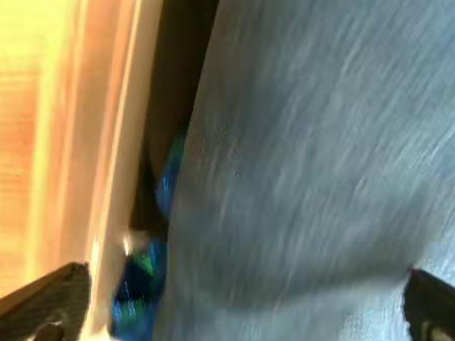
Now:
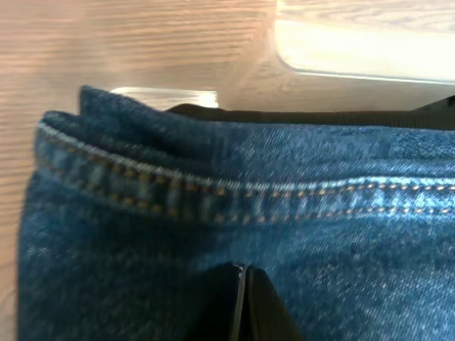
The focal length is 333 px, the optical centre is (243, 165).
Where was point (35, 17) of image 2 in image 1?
out of view
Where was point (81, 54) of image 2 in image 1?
out of view
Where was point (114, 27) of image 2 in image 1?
out of view
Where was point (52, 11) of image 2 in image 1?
out of view
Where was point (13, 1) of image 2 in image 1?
out of view
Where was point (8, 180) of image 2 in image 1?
out of view
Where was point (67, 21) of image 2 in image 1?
out of view
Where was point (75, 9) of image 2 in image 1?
out of view
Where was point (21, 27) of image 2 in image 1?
out of view
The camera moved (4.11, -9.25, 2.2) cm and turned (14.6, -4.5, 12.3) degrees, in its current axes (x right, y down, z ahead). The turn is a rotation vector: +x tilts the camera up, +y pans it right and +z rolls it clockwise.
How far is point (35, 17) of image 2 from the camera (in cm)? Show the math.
In image 1: out of view, so can't triangulate
Depth ≈ 18.4 cm
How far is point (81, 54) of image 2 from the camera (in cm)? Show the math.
In image 1: out of view, so can't triangulate
Depth ≈ 18.9 cm
